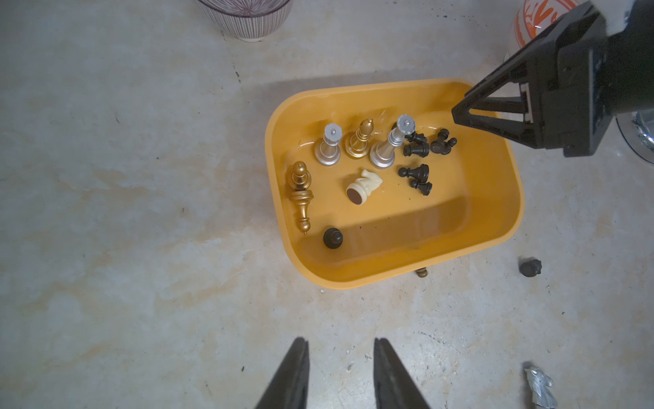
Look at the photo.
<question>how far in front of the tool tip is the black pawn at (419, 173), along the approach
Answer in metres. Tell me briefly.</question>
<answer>Looks like 0.194 m.</answer>
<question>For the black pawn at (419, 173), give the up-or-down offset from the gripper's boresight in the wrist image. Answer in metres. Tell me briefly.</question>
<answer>0.006 m up in the wrist view.</answer>
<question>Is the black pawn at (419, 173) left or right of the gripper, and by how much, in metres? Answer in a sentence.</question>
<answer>I'd say 0.100 m right.</answer>
